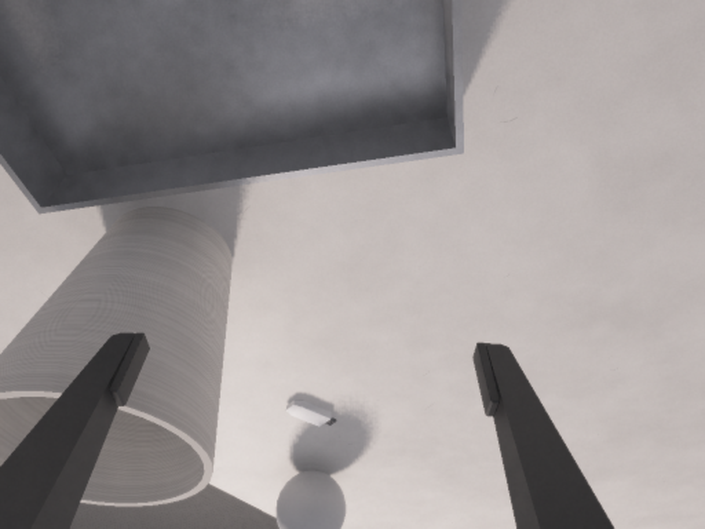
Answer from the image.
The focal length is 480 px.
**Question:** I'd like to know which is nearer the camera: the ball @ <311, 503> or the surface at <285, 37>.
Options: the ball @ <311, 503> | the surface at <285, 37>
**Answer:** the surface at <285, 37>

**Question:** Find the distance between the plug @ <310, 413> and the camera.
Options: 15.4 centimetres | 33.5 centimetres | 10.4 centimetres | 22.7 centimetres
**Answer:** 33.5 centimetres

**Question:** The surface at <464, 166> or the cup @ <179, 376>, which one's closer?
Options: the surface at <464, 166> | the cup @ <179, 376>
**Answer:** the cup @ <179, 376>

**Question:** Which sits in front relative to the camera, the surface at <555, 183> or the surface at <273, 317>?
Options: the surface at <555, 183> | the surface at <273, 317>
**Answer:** the surface at <555, 183>

